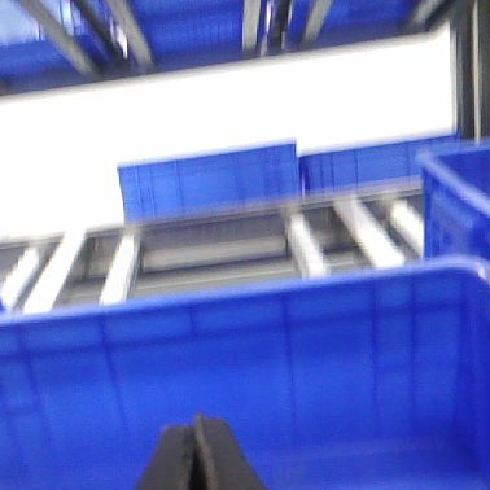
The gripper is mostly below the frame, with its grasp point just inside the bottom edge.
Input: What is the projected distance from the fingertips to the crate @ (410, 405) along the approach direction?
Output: Ignoring sideways offset, the crate @ (410, 405) is ahead of the fingertips along the gripper's axis by 33.0 cm.
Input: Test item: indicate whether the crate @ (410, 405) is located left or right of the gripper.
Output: The lateral correction needed for the crate @ (410, 405) is to the right.
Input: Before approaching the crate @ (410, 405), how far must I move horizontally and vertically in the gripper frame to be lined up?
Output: To line the gripper up with the crate @ (410, 405) in its own frame, it should move 17.3 cm to the right and 17.9 cm down.
